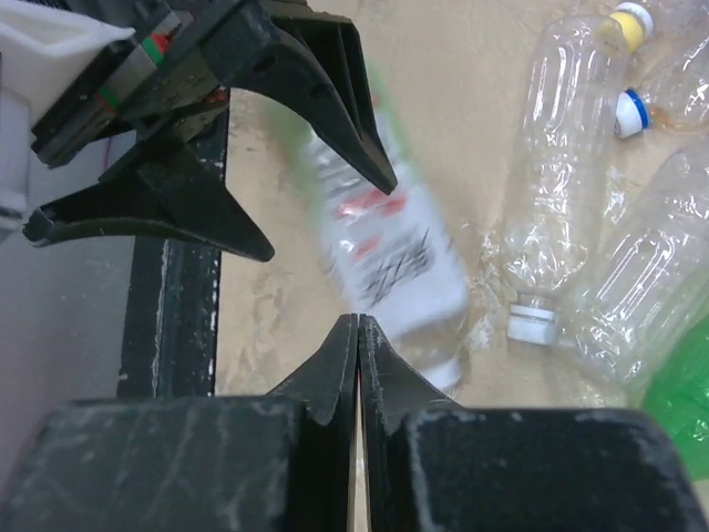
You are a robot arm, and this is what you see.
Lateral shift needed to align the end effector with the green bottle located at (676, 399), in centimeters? Maybe 16.8 cm right.
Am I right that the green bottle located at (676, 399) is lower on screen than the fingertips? Yes.
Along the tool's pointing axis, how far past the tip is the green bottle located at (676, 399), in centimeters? Around 1.3 cm forward.
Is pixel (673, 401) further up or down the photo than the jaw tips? In the photo, pixel (673, 401) appears further down.
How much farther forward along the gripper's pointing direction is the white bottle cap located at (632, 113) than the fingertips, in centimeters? That'd be 18.8 cm.
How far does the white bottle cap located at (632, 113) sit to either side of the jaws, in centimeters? About 18.3 cm right, I think.
